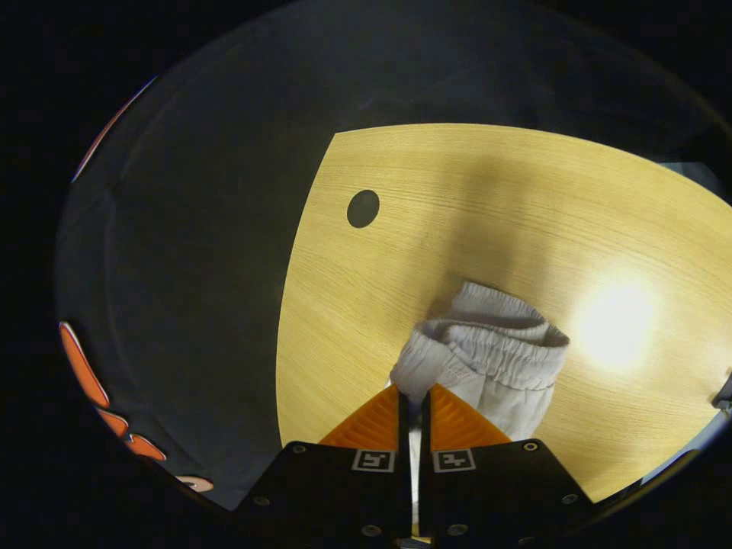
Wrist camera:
Of the surface at x=253, y=320 and the surface at x=500, y=300, the one farther from the camera is the surface at x=253, y=320.
The camera's distance to the surface at x=532, y=160 comes out to 16.3 centimeters.
Of the two, the surface at x=522, y=258 and the surface at x=412, y=274, the farther is the surface at x=412, y=274.
